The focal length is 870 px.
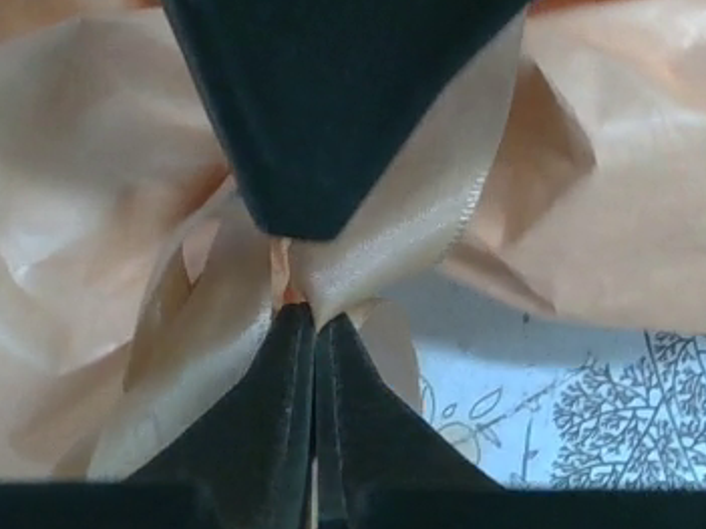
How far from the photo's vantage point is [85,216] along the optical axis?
5.80 inches

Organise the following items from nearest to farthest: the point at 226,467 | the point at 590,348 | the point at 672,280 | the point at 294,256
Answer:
1. the point at 226,467
2. the point at 294,256
3. the point at 672,280
4. the point at 590,348

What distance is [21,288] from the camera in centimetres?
14.3

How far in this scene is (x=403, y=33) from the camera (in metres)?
0.090

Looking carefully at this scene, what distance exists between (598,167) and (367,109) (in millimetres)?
59

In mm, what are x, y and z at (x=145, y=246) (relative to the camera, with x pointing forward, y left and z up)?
(150, 36, 3)

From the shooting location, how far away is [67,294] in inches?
5.76

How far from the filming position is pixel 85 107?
0.482 ft

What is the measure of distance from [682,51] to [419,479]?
10.6cm

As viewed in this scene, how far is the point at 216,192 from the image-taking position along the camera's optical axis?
0.505ft

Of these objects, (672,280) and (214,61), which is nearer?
(214,61)

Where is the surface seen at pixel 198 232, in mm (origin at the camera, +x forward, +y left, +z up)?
(152, 27, 6)

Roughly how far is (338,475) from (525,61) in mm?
86

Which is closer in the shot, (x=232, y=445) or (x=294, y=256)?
(x=232, y=445)

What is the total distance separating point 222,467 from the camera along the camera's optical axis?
82 millimetres

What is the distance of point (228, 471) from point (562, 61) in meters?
0.093

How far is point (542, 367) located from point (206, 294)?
0.358 ft

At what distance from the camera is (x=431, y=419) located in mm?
224

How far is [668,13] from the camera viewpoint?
0.156 metres

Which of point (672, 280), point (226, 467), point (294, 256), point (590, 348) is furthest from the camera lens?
point (590, 348)

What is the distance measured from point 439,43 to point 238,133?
0.024 metres

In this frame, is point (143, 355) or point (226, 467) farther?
point (143, 355)

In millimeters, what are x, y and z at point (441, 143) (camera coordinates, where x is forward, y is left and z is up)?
(132, -13, 18)
